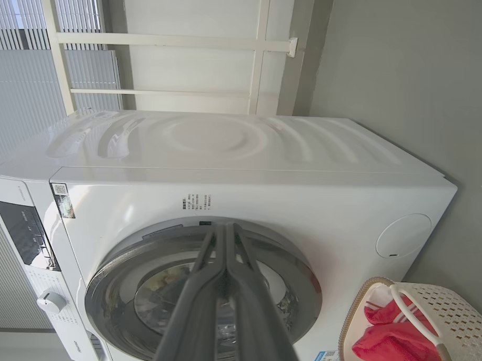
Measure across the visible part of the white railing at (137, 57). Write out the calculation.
Physical size: about 77.3 cm
Endpoints: (52, 57), (263, 57)
Size in the image = 263 - 52 = 211 px
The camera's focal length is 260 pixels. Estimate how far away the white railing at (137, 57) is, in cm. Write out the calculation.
Distance = focal length * physical size / size in the image = 260 * 77.3 / 211 = 95.3 cm
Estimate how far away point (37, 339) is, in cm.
180.0
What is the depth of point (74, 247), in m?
0.45
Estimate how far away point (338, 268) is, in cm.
48.7
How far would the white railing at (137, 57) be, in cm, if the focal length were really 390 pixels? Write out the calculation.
Distance = focal length * physical size / size in the image = 390 * 77.3 / 211 = 142.9 cm
